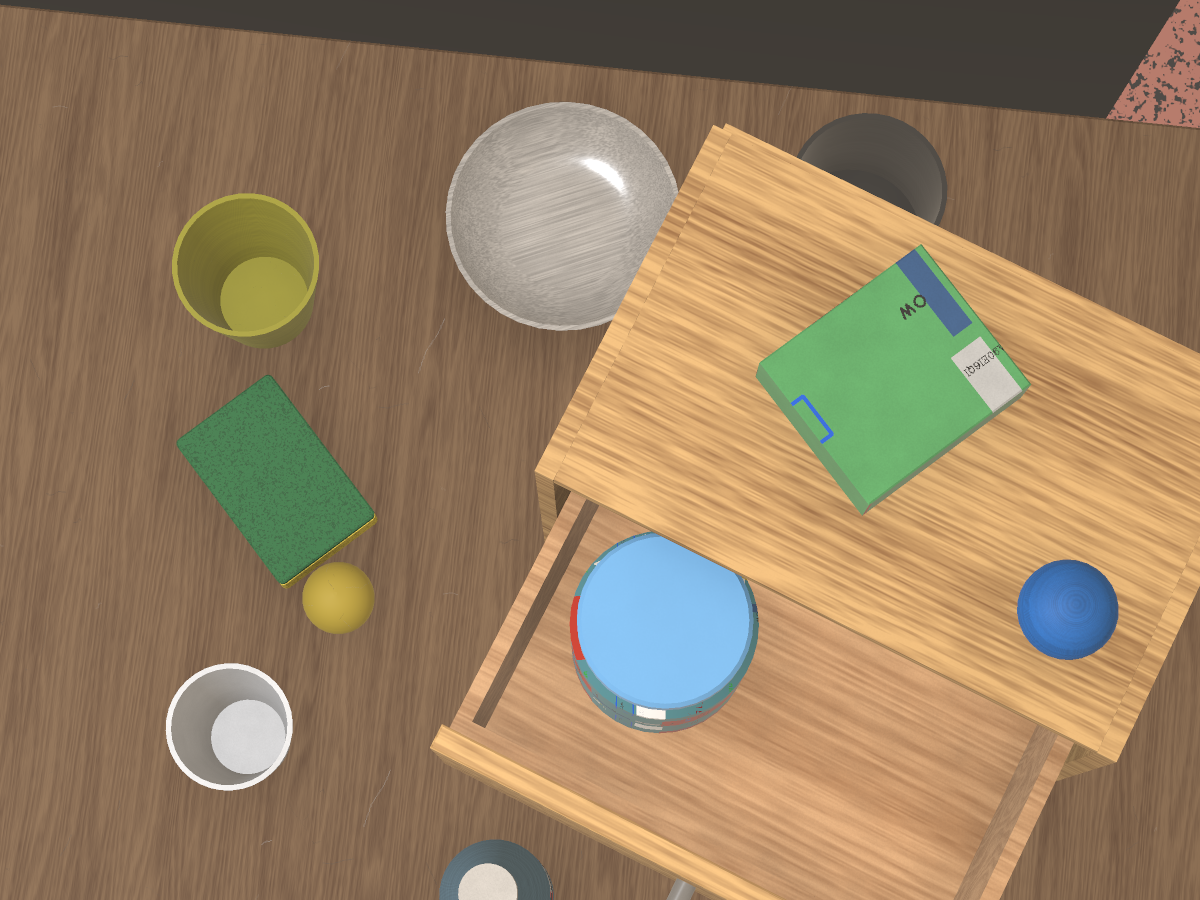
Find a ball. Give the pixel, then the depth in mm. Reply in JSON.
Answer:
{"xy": [338, 597], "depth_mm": 1610}

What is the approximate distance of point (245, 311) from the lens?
1.678 meters

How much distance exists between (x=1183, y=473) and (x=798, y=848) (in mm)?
269

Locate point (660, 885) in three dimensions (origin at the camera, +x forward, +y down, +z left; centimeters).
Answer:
(162.3, 25.7, -3.6)

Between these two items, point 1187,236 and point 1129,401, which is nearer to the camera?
point 1129,401

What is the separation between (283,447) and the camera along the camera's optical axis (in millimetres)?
1640

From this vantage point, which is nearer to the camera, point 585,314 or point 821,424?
point 821,424

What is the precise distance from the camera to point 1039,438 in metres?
1.249

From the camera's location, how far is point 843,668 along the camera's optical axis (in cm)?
136.3

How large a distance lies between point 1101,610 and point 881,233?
0.204m

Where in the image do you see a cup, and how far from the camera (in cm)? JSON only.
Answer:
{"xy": [229, 726], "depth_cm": 163.5}

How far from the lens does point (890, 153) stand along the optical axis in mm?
1642

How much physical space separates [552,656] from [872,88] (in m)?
1.186

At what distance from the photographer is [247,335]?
62.35 inches

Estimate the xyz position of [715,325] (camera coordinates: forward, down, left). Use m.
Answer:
(1.258, -0.057, -0.053)

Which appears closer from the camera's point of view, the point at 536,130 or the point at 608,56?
the point at 536,130

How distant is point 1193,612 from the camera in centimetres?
165.1

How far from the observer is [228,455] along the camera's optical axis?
1639 mm

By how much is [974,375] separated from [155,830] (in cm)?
64.8
